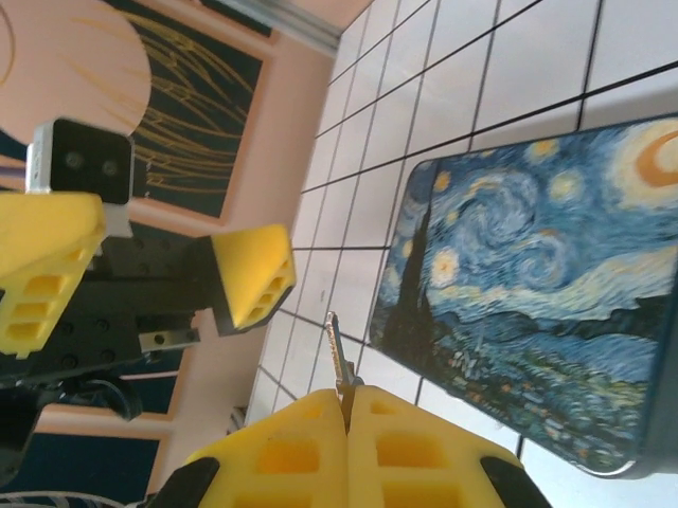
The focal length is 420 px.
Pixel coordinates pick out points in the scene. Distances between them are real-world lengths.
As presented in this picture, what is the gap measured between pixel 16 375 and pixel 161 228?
1.902 feet

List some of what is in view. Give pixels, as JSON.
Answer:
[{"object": "key", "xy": [337, 355]}]

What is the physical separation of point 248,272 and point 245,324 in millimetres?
30

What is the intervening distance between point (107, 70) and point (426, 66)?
1.706 feet

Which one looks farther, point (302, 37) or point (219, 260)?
point (302, 37)

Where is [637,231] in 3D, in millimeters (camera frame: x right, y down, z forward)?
(105, -10, 145)

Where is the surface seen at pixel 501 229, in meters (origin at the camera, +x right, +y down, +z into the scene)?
(0.078, -0.014, 0.201)

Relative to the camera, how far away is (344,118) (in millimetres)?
629

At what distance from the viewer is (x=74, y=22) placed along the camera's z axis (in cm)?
64.2

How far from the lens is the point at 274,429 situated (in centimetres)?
7.2

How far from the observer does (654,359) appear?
132mm

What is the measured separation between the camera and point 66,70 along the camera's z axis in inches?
25.18

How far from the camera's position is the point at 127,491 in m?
0.69

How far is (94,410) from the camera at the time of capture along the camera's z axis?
2.168 ft

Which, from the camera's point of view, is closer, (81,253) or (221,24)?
(81,253)

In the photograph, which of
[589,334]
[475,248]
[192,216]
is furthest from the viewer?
[192,216]

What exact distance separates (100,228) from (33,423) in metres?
0.21

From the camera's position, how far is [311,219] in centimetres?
64.4
